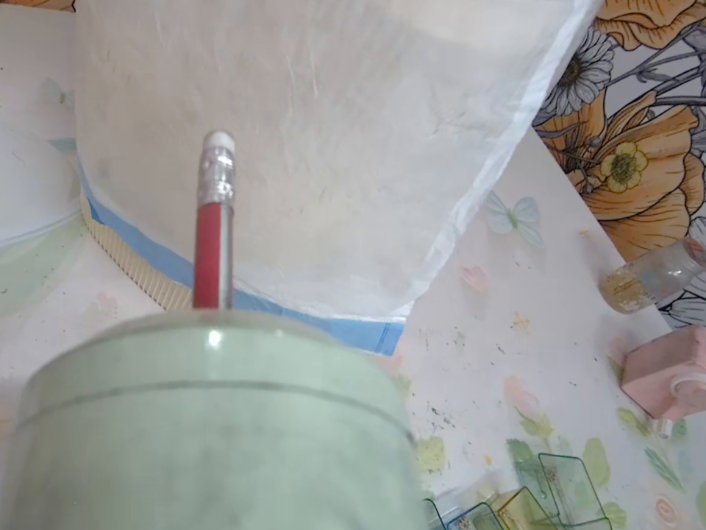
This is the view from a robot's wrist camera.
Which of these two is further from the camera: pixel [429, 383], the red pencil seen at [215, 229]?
pixel [429, 383]
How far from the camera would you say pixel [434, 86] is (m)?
0.209 m
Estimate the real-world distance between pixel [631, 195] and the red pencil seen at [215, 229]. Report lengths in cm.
86.7 cm
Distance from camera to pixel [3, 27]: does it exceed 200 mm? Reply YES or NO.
YES
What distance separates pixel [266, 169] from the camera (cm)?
24.2 cm
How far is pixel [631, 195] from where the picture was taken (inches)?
33.7 in
